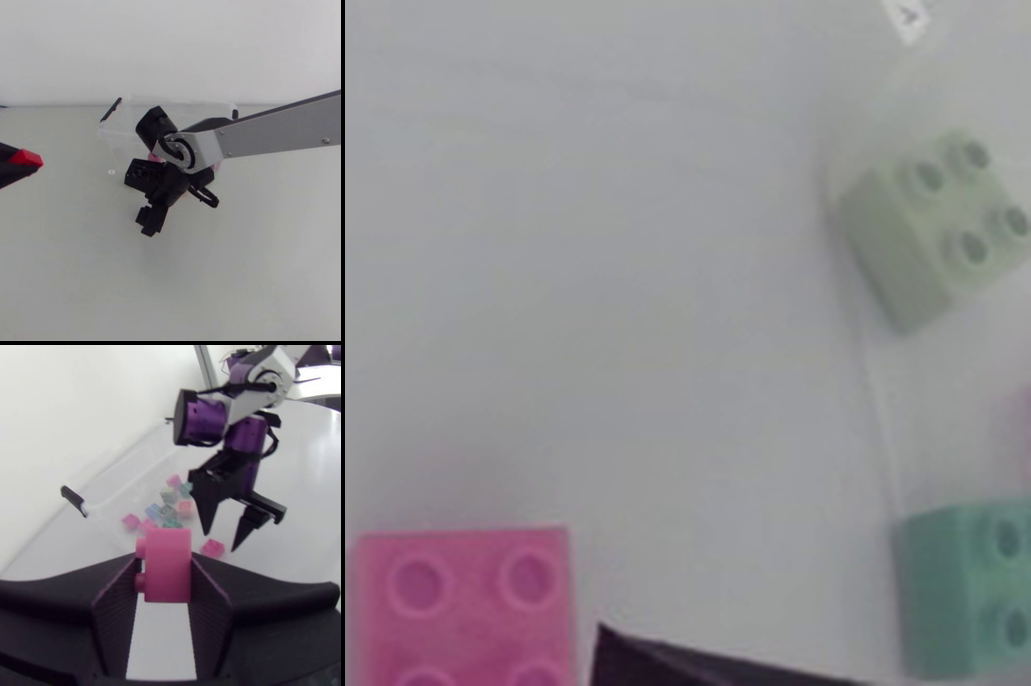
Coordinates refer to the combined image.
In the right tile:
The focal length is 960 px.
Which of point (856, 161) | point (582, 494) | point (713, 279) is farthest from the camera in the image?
point (856, 161)

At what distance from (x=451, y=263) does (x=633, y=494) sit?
5.2 centimetres

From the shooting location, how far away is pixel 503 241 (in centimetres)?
17.0

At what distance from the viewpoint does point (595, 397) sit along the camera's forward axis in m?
0.17

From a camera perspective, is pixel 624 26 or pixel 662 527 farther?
pixel 624 26

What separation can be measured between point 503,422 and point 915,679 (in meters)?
0.10

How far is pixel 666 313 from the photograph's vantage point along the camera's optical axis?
180 mm

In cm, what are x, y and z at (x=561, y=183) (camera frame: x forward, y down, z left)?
(17.9, -3.0, 2.3)

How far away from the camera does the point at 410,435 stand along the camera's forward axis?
152 millimetres

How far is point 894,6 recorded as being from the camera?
240 mm

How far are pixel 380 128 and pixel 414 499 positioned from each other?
69 mm

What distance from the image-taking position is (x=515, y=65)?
0.604 ft

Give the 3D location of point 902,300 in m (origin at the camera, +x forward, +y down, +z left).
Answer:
(0.201, -0.009, -0.046)

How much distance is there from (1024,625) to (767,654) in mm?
53

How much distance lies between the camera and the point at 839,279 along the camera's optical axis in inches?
7.87

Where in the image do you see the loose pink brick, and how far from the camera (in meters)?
[469,632], 0.128 meters

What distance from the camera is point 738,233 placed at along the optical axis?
0.632 feet

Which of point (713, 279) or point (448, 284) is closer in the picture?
point (448, 284)
